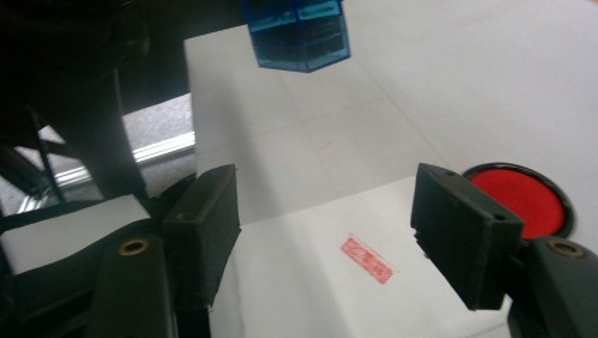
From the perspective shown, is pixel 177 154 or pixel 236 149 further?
pixel 177 154

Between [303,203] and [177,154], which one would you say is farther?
[177,154]

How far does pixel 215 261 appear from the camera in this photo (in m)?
0.078

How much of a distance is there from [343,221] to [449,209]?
14.4 centimetres

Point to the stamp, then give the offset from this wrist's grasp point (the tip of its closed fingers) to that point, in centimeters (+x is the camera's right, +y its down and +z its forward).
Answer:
(299, 31), offset (-0.8, -5.7, 0.0)

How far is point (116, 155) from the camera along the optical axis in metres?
0.418

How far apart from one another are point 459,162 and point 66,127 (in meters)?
0.430

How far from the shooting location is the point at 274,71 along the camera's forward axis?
36.5cm

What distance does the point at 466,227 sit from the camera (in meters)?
0.075

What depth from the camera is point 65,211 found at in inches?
12.01

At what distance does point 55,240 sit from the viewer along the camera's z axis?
25.8cm

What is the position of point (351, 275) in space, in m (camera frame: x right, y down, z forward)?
(0.034, 0.069, 0.196)

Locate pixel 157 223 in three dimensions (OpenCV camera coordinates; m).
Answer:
(-0.127, 0.049, 0.275)

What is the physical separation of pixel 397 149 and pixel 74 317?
10.34 inches

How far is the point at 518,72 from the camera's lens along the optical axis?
0.304 meters

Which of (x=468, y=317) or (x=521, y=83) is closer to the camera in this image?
(x=468, y=317)

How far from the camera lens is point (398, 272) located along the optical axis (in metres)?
0.193

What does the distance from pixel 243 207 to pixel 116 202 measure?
0.542 ft
